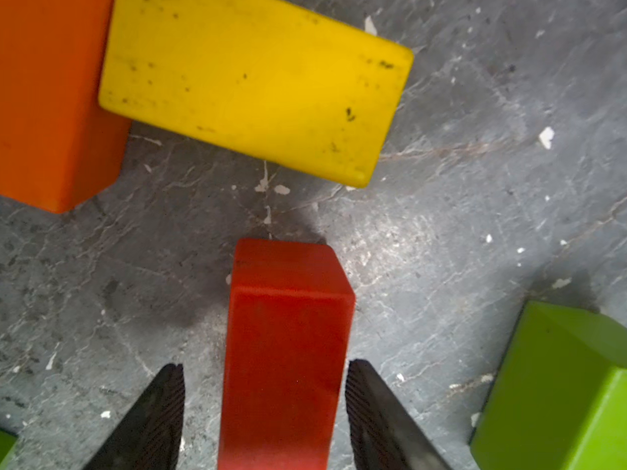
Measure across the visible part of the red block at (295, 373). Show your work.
Real size ≈ 2.8 cm
Opposite edges: (225, 367), (342, 377)
Apparent size = √((342 − 225)² + (377 − 367)²) = 117 px
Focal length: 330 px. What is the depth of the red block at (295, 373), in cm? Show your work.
Depth = focal length × real size / apparent size = 330 × 2.8 / 117 = 7.9 cm
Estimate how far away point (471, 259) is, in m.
0.11
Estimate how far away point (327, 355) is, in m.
0.08
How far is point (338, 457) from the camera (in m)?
0.13
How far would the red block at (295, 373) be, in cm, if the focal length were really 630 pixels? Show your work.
Depth = focal length × real size / apparent size = 630 × 2.8 / 117 = 15.1 cm
